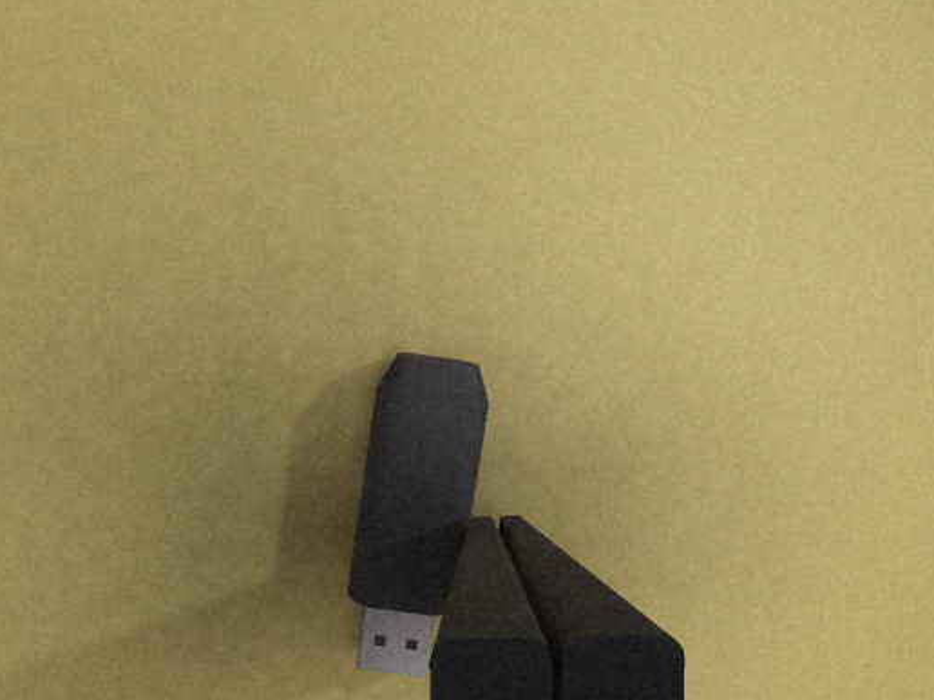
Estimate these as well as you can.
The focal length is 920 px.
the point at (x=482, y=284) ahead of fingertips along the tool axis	1.0 centimeters
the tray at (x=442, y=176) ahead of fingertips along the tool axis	1.0 centimeters
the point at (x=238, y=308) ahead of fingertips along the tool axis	0.9 centimeters
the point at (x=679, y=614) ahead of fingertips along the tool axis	0.9 centimeters
